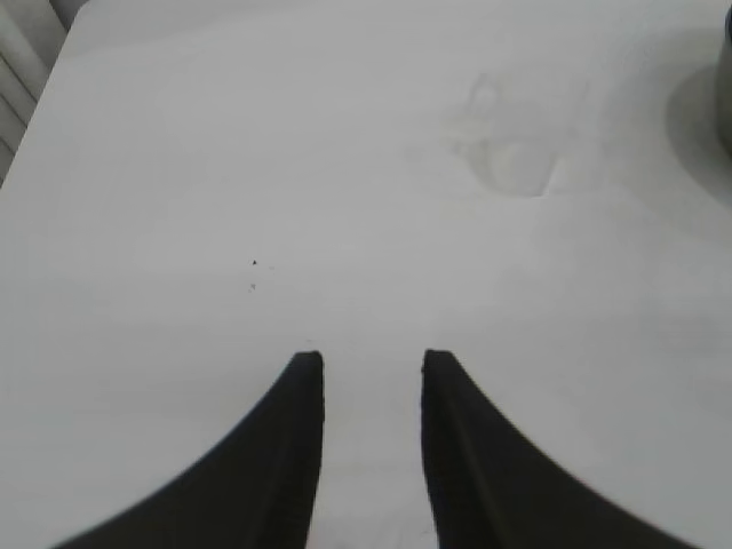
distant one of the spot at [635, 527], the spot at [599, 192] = The spot at [599, 192]
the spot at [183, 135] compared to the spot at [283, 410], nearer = The spot at [283, 410]
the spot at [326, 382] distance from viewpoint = 37 cm
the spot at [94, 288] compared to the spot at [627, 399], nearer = The spot at [627, 399]
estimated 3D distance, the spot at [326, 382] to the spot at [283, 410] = 28 cm
